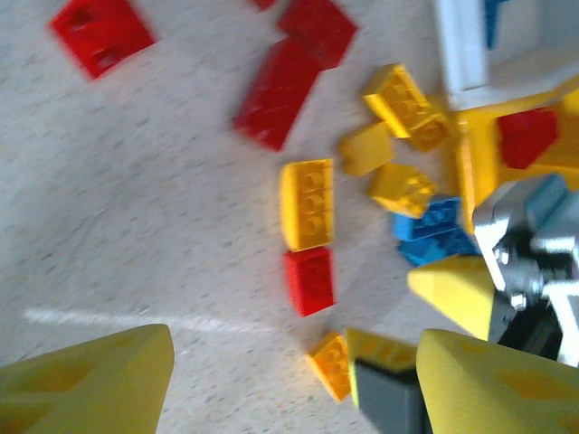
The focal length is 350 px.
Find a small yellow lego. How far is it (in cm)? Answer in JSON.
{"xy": [306, 189], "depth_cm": 24.7}
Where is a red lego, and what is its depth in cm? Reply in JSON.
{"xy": [308, 267], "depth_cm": 26.3}
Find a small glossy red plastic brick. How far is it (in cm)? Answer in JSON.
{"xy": [318, 23], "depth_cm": 22.6}
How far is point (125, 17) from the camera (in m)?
0.176
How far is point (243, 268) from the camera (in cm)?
26.1
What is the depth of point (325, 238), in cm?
26.3
